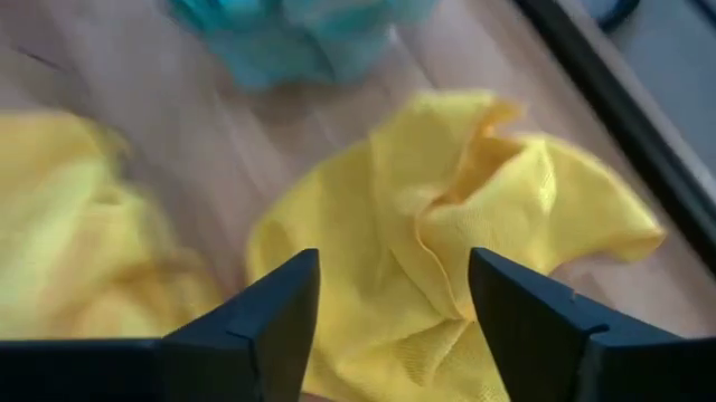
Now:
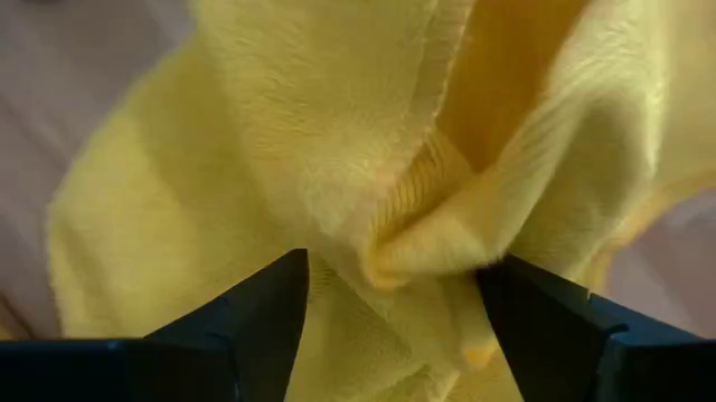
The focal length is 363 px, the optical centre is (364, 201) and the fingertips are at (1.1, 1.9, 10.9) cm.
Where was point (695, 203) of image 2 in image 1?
[580, 266]
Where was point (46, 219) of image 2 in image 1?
[249, 225]
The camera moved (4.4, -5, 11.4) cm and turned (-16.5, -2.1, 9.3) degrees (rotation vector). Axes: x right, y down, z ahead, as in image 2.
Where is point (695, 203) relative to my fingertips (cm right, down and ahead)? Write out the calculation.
Same point in image 1: (580, 266)
Lens distortion: small
Corrected for the turn = (580, 266) rotated by (16.5, 2.1, -9.3) degrees = (599, 123)
Shift in x = 599 - 695 = -96 px
Pixels from centre = 599 - 364 = 235 px
Depth = (focal length · move right - pixels from centre · move ahead) / shift = (363 · 4.4 - 235 · 11.4) / (-96) = (1597.2 - 2679) / (-96) = -1081.8 / (-96) = 11.3 cm
Right of the camera = (x - centre x) · depth / focal length = (695 - 364) · 11.3 / 363 = 10.3 cm
Down from the camera = (y - centre y) · depth / focal length = (203 - 201) · 11.3 / 363 = 0.1 cm
From the fingertips = (right, down, depth) - fingertips = (10.3, 0.1, 11.3) - (1.1, 1.9, 10.9) = (9.2, -1.8, 0.4) cm
Is that point where the fingertips would close? no
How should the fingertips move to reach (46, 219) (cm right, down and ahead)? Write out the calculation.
Same point in image 1: (249, 225)
Lens distortion: small
Corrected for the turn = (249, 225) rotated by (16.5, 2.1, -9.3) degrees = (259, 137)
Shift in x = 259 - 46 = 213 px
Pixels from centre = 259 - 364 = -105 px
Depth = (focal length · move right - pixels from centre · move ahead) / shift = (363 · 4.4 - (-105) · 11.4) / 213 = (1597.2 - (-1197)) / 213 = 2794.2 / 213 = 13.1 cm
Right of the camera ≈ -11.7 cm
Down from the camera ≈ 0.6 cm
From the fingertips = (right, down, depth) - fingertips = (-11.7, 0.6, 13.1) - (1.1, 1.9, 10.9) = (-12.8, -1.3, 2.2) cm
Is that point where the fingertips would close? no
